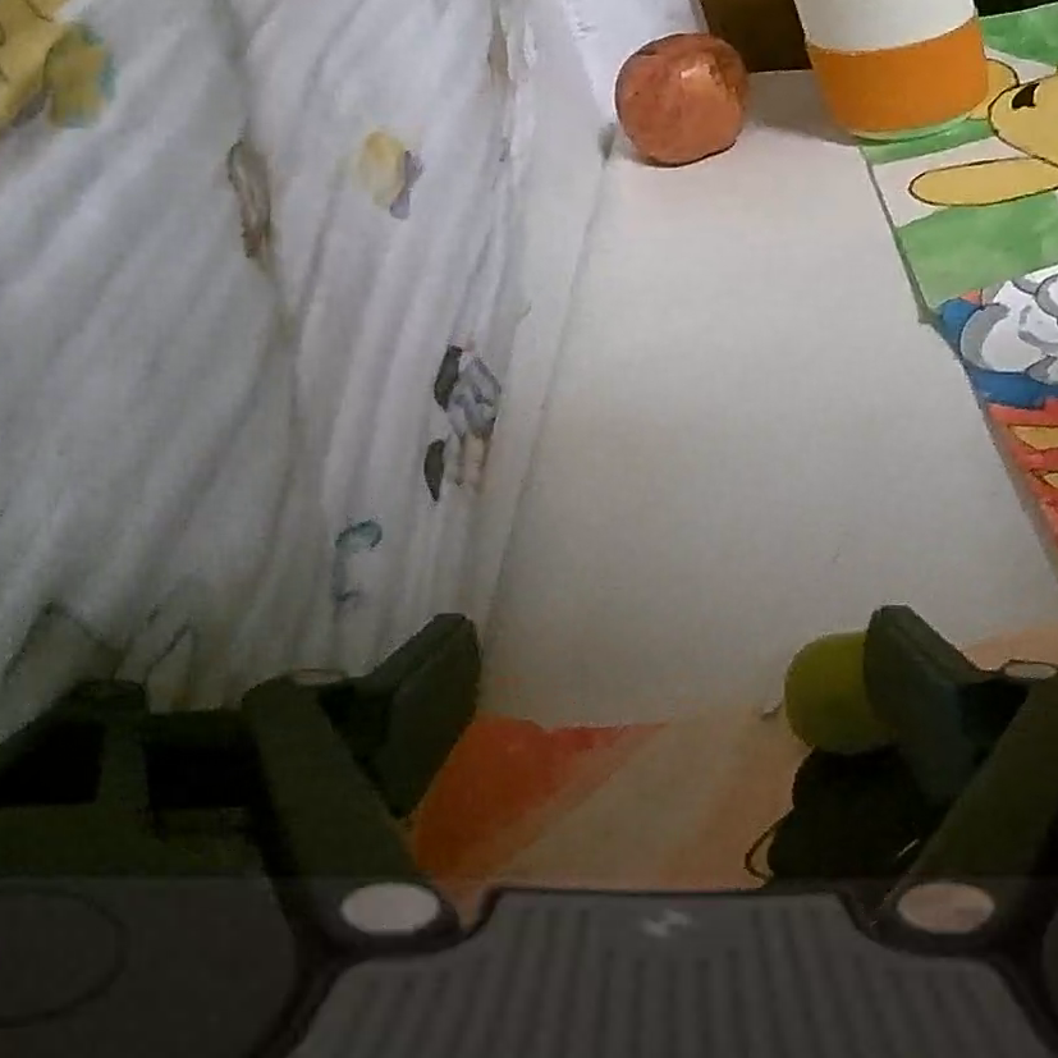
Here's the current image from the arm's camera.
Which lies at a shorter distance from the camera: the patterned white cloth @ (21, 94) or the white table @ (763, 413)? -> The closer one is the patterned white cloth.
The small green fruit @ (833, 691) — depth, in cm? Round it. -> That's 16 cm.
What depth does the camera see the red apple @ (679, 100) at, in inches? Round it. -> It's roughly 16 in from the lens.
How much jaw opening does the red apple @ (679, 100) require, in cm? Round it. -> About 6 cm, judging by the image.
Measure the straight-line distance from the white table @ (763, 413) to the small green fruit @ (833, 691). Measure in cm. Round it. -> They're about 12 cm apart.
